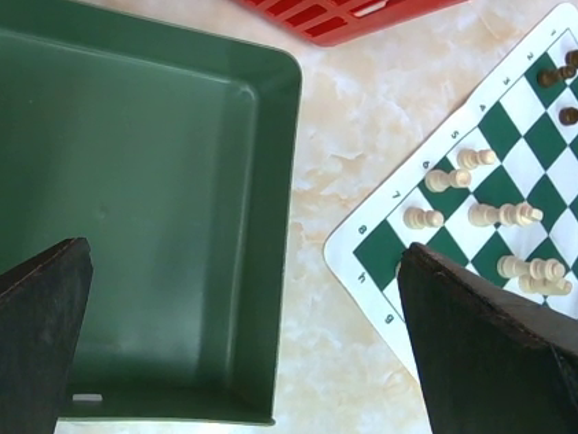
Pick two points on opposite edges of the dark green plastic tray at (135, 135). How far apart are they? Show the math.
Physical size ≈ 20.1 cm
Opposite edges: (67, 417), (139, 18)
Size in the image = √((139 - 67)² + (417 - 18)²) = 405 px
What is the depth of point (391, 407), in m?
0.371
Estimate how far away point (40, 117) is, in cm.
30.3
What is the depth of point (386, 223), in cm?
38.0
